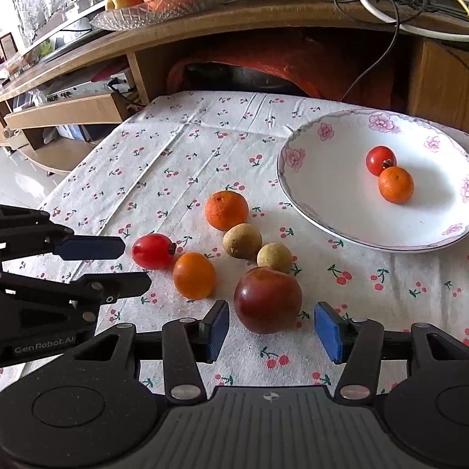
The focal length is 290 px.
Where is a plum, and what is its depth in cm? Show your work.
Pixel: (267, 298)
Edge pixels: (235, 289), (298, 313)
Apparent size = sqrt((298 - 235)^2 + (313 - 289)^2) = 67 px
Actual size: about 4.0 cm
Distance = focal length * actual size / apparent size = 290 * 4.0 / 67 = 17.3 cm
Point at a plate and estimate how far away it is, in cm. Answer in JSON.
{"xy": [461, 231], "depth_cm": 17.3}
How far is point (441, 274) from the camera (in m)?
0.19
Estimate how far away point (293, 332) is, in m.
0.18
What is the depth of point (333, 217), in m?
0.23
